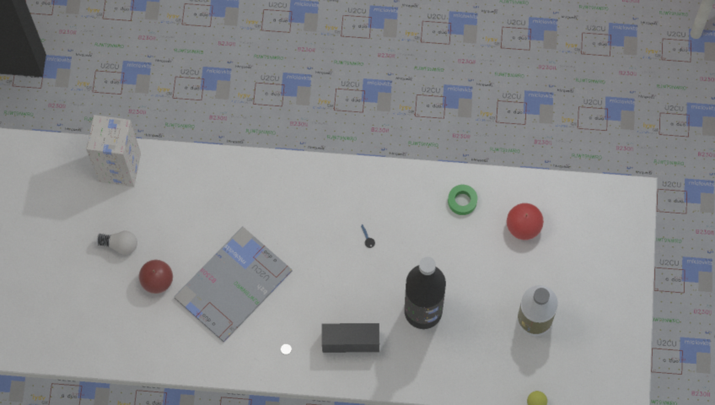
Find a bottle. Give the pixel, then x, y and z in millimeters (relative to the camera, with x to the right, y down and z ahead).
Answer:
(424, 294), at (125, 173, 3612)

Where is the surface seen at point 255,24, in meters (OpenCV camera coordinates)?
(-0.260, -0.452, 4.889)

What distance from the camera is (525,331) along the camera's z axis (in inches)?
149.05

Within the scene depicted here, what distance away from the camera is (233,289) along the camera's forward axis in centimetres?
382.2

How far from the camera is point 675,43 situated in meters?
4.863

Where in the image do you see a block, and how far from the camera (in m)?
[350, 337], 3.736 m

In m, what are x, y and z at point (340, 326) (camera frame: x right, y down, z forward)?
(-0.034, 0.240, 3.744)

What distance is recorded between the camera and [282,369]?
3777 millimetres

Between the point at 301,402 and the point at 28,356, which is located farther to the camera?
the point at 301,402

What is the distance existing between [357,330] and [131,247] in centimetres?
48.1

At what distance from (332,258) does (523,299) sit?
40.5 centimetres

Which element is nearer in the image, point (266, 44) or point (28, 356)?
point (28, 356)

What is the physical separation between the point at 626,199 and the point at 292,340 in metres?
0.731

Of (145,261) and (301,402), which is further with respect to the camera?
(301,402)

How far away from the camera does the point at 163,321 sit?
3.811m

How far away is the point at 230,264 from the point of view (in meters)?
3.839

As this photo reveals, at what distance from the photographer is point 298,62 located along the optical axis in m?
4.853

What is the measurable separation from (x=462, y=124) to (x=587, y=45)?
38.4cm

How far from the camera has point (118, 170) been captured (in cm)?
382.7
